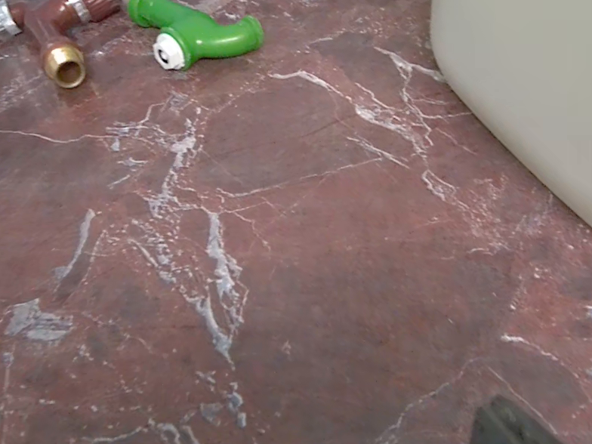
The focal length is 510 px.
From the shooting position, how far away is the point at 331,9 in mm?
335

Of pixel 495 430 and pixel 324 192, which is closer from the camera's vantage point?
pixel 495 430

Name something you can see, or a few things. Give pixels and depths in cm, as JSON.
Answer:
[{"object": "green fitting", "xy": [194, 37], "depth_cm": 29.8}, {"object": "brown valve", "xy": [60, 17], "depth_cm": 32.4}]

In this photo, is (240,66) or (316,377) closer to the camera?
(316,377)

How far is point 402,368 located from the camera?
0.681ft

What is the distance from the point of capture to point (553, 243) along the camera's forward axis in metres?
0.23

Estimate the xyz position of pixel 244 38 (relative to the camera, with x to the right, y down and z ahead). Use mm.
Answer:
(-33, -107, 303)

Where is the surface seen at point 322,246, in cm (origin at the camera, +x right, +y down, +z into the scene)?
(1.0, 0.9, 23.7)

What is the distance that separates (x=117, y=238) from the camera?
0.801 feet

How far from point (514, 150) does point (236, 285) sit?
140 millimetres

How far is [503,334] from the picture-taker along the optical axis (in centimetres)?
21.3

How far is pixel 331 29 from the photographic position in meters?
0.32

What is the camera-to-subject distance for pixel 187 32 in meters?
0.30

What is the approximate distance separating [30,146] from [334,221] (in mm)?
184

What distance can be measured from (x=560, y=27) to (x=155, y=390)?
0.645 ft

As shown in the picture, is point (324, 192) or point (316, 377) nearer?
point (316, 377)

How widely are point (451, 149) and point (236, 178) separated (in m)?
0.11

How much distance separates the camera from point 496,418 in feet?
0.33
